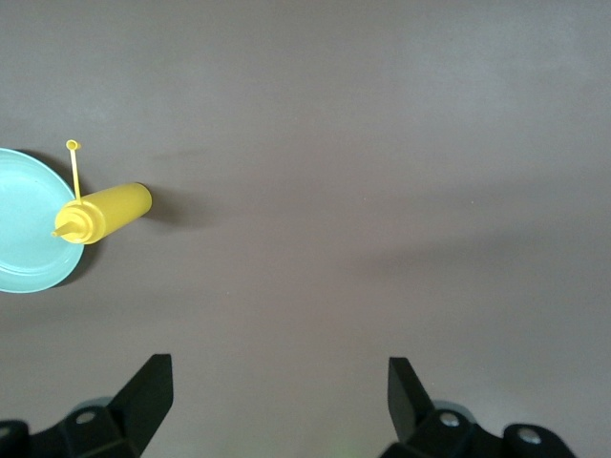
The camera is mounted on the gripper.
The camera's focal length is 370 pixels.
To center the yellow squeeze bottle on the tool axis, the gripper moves 207 mm left and 47 mm up.
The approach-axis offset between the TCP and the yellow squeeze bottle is 211 mm.
